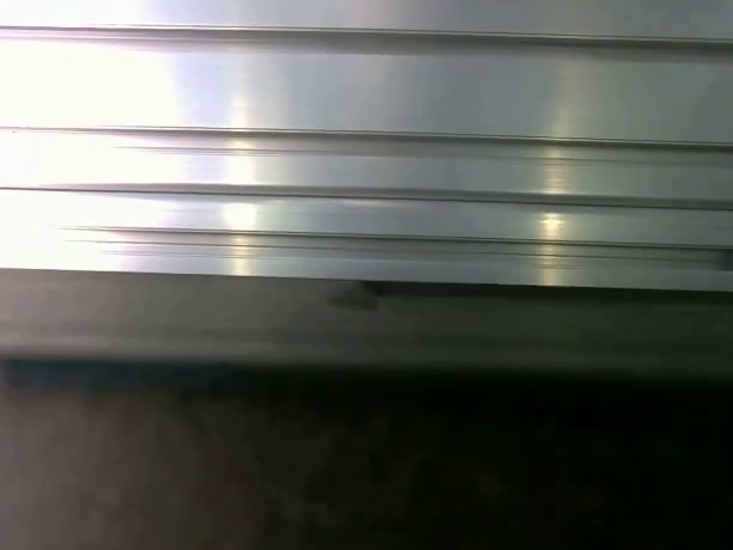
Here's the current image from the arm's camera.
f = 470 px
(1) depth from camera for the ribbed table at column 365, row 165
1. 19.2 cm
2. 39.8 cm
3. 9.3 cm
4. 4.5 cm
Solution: 1. 19.2 cm
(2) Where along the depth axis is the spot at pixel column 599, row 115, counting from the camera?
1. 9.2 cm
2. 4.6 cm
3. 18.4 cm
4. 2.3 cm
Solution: 3. 18.4 cm
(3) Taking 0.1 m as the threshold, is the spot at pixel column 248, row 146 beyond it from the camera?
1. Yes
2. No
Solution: 1. Yes
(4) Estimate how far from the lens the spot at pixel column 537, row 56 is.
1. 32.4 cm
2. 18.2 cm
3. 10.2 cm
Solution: 2. 18.2 cm
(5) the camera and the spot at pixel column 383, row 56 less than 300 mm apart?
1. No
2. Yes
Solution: 2. Yes
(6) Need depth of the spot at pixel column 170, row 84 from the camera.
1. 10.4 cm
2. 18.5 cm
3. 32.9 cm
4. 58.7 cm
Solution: 2. 18.5 cm
